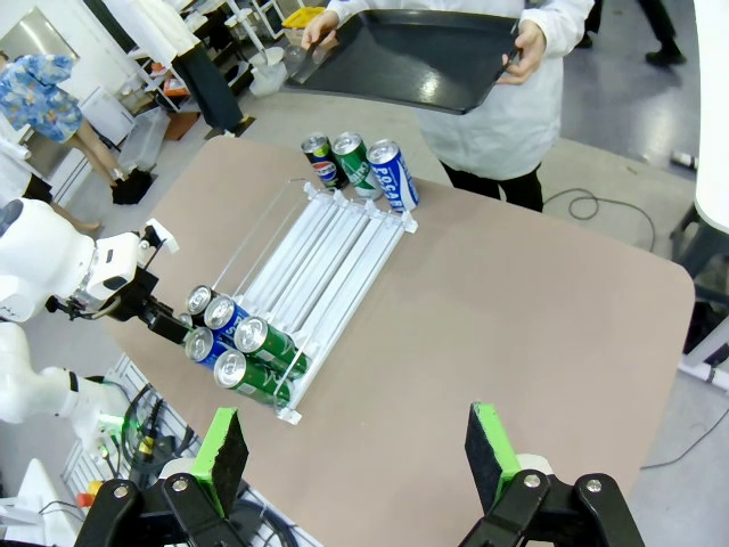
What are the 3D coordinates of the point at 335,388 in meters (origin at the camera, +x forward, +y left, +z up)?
(0.608, 0.046, -0.154)

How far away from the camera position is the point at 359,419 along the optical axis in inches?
22.56

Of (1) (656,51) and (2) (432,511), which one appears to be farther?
(1) (656,51)

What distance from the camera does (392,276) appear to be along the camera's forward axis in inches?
26.07

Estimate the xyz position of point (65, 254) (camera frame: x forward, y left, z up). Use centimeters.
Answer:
(40.1, 35.7, 3.6)

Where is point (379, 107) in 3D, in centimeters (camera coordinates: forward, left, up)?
(223.4, -7.9, 101.8)

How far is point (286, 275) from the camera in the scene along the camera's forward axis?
28.77 inches

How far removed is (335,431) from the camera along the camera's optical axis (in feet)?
1.893

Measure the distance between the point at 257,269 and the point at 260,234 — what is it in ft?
0.274

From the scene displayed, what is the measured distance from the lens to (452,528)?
461 millimetres

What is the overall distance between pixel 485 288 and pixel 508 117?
358 mm

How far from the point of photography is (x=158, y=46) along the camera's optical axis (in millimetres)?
1756

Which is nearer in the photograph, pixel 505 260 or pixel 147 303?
pixel 147 303

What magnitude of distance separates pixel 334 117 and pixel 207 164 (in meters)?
1.499

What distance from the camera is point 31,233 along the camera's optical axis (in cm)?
35.4

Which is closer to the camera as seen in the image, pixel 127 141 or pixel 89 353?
pixel 89 353

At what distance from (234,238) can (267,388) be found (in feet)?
1.300

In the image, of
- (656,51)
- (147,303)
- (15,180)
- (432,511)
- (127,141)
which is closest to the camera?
(432,511)

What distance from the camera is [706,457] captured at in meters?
0.986

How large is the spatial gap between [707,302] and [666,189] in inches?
23.33

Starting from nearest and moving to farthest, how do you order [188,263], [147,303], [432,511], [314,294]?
[432,511] < [147,303] < [314,294] < [188,263]

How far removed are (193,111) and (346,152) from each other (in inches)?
113.67

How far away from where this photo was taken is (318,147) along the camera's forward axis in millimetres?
701
